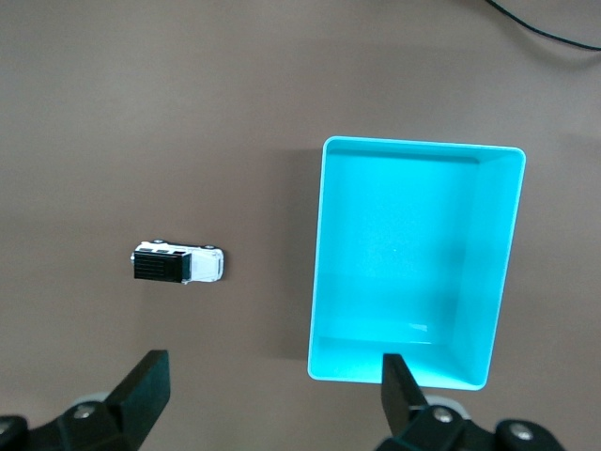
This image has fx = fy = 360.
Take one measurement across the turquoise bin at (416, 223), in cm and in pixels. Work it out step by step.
Real size ≈ 26.0 cm
Edges: (315, 256), (506, 270)
Size in the image = √((506 − 315)² + (270 − 256)²) = 192 px
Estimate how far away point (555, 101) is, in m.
0.508
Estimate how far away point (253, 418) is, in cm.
61.6
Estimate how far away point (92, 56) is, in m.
0.514
